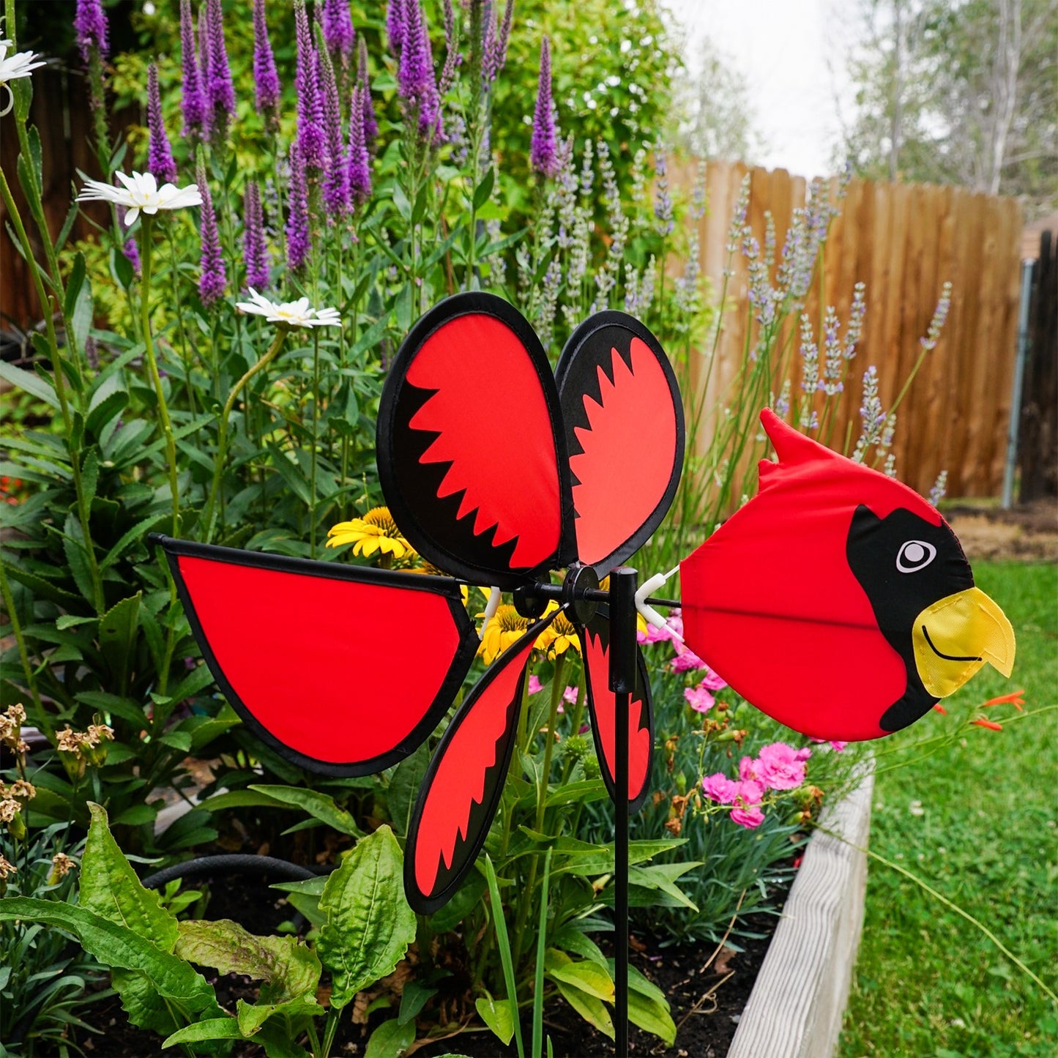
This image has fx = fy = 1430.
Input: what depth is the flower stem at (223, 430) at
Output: 1.009 m.
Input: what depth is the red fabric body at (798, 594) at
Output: 0.768 m.
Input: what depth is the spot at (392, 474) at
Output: 0.725 m.
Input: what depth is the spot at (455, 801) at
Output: 0.770 m.
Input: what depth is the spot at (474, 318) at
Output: 0.755 m.
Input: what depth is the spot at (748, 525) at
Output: 0.776 m.
